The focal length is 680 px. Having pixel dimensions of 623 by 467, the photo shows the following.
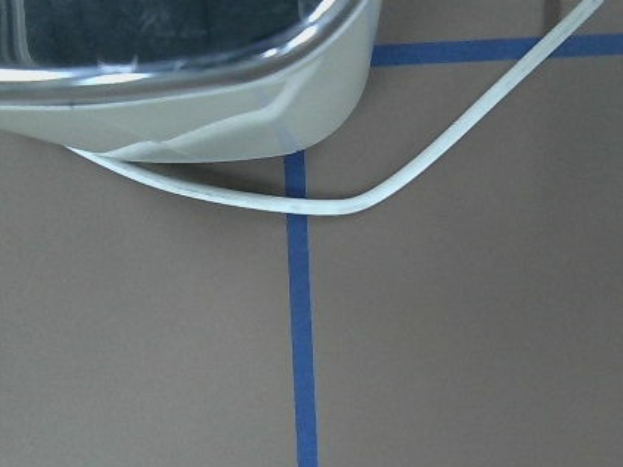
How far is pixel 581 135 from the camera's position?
1.083ft

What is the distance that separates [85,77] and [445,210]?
0.216 metres

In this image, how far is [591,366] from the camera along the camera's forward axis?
0.333m

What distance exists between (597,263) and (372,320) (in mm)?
114

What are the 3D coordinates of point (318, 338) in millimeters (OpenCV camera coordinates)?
(3, 53, 340)

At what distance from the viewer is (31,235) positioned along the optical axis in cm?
34.6

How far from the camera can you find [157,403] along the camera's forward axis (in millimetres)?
345

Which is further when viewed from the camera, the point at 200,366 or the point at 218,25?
the point at 200,366

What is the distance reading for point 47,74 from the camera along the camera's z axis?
155mm

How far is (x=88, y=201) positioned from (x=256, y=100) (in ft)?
0.616

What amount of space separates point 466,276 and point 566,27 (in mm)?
129

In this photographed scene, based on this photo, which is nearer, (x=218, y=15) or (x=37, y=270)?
(x=218, y=15)

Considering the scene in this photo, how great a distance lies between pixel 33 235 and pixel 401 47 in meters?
0.205

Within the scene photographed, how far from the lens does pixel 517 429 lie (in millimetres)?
336

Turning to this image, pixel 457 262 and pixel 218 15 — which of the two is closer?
pixel 218 15

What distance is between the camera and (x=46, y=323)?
0.347 m

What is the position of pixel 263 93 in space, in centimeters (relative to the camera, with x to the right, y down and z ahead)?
(-1.2, -3.6, 17.7)

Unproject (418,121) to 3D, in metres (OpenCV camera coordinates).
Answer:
(0.052, -0.055, 0.334)

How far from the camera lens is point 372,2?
16.6 cm

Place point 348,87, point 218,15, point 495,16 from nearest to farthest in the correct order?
1. point 218,15
2. point 348,87
3. point 495,16

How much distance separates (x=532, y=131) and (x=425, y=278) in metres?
0.089

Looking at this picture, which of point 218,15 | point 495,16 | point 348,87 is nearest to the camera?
point 218,15

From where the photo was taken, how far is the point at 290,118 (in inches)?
9.23
